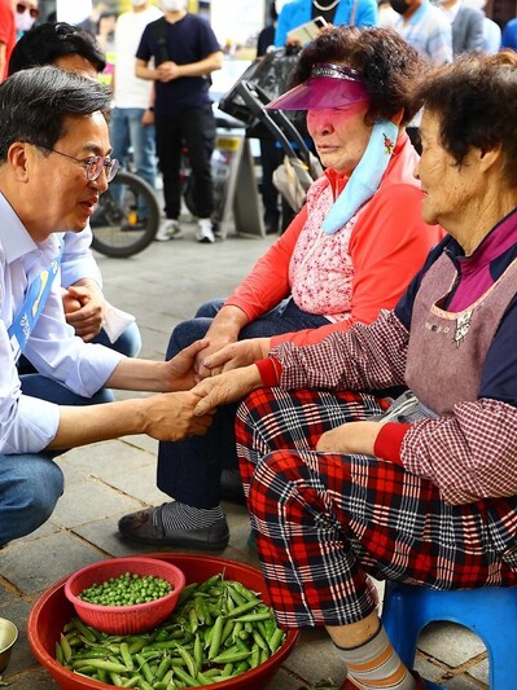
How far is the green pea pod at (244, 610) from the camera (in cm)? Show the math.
Opposite edges: (227, 616), (261, 601)
Physical span ≈ 9.9 cm
Span in the image = √((261 - 227)² + (616 - 601)²) = 37 px
Focal length ≈ 970 px
Depth = focal length × physical span / span in the image = 970 × 9.9 / 37 = 259.5 cm
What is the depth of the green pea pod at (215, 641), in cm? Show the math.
Opposite edges: (220, 616), (211, 660)
Physical span ≈ 11.7 cm
Span in the image = √((220 - 211)² + (660 - 616)²) = 45 px
Depth = focal length × physical span / span in the image = 970 × 11.7 / 45 = 252.2 cm
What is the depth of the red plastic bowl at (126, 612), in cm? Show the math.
Opposite edges: (63, 585), (186, 585)
Physical span ≈ 32.0 cm
Span in the image = 186 - 63 = 123 px
Depth = focal length × physical span / span in the image = 970 × 32.0 / 123 = 252.4 cm
